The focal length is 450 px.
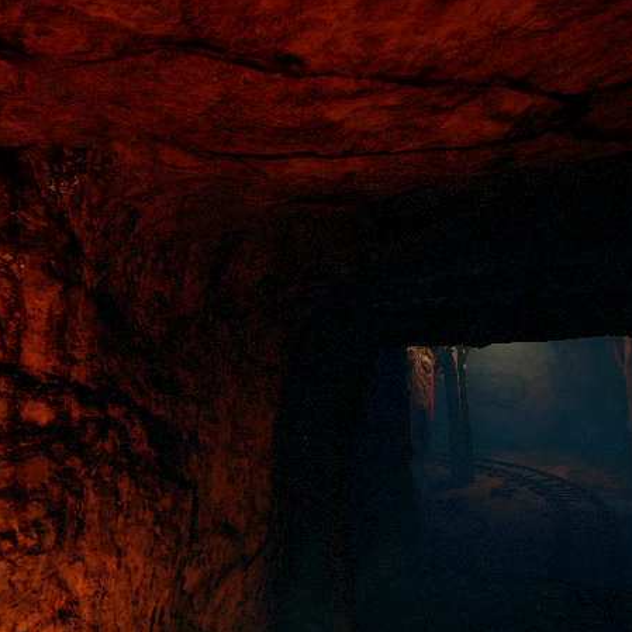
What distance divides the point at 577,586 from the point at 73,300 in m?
6.03

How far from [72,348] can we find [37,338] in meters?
0.22

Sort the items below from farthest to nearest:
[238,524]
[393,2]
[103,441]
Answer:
[238,524], [103,441], [393,2]

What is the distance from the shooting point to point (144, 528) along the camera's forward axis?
2.88 m

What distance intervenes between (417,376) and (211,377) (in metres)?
7.14

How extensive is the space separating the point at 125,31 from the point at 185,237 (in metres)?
1.87

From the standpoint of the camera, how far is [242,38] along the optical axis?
117cm

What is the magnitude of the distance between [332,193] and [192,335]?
162 centimetres

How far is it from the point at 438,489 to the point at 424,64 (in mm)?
11706

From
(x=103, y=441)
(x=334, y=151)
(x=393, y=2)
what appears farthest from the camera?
(x=103, y=441)

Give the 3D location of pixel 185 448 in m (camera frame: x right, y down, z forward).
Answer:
(-1.00, 1.00, 3.30)

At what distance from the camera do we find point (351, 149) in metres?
1.70

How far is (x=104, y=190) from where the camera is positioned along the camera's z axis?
1.99 meters

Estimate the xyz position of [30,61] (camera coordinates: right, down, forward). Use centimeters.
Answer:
(-80, -71, 123)

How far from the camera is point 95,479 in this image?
246cm

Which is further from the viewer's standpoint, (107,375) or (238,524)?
(238,524)

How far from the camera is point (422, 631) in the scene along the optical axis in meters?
5.73

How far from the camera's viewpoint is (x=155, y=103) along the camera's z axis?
1.50 m

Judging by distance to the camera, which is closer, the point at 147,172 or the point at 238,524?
the point at 147,172

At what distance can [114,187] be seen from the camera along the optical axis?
6.56 ft

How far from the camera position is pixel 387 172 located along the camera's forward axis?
2.01 m

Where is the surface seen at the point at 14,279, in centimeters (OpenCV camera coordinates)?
(-124, -15, 177)

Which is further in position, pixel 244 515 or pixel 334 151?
pixel 244 515
